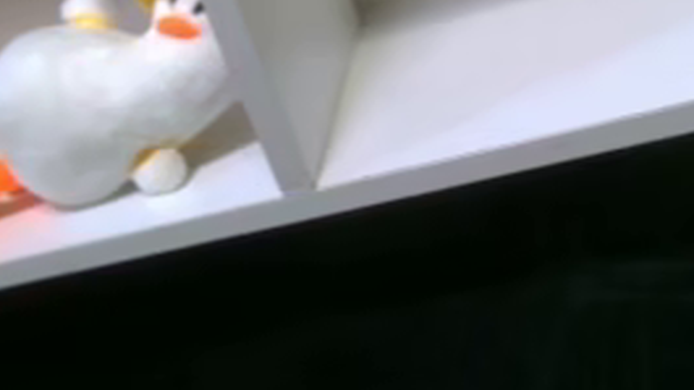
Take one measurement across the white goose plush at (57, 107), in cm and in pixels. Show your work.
True span ~ 7.3 cm
Endpoints: (38, 30), (81, 202)
Span in the image = sqrt((81 - 38)**2 + (202 - 30)**2) = 177 px
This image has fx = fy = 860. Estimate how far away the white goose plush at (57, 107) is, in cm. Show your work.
Depth = focal length * true span / span in the image = 860 * 7.3 / 177 = 35.5 cm
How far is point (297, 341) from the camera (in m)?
0.39
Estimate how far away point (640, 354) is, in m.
0.32
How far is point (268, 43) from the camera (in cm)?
31.0
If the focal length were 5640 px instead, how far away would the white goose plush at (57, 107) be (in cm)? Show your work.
Depth = focal length * true span / span in the image = 5640 * 7.3 / 177 = 232.6 cm
